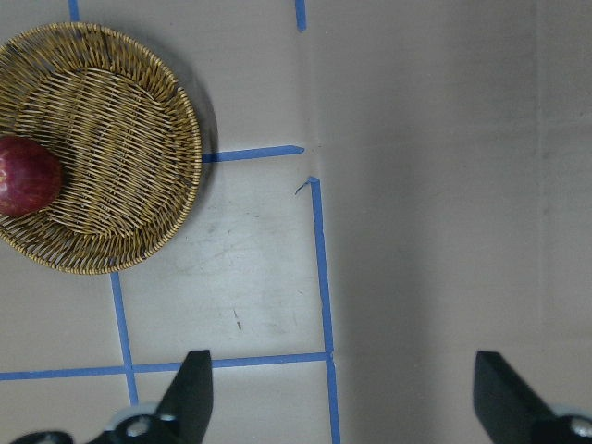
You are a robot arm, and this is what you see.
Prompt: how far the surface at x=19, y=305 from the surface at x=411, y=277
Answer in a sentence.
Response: From the surface at x=19, y=305 to the surface at x=411, y=277 it is 45.4 centimeters.

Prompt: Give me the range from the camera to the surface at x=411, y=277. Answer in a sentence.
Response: Along the camera's viewing axis, the surface at x=411, y=277 is 47.6 centimeters out.

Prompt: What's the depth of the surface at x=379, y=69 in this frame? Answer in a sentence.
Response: The z-distance from the camera to the surface at x=379, y=69 is 44.4 centimeters.

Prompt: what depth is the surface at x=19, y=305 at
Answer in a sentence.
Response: The surface at x=19, y=305 has a depth from the camera of 49.9 centimeters.

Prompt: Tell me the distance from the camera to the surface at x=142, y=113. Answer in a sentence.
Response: The z-distance from the camera to the surface at x=142, y=113 is 45.4 centimeters.

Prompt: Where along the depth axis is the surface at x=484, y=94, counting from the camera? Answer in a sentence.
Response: Seen from the camera, the surface at x=484, y=94 lies at a depth of 44.4 centimeters.

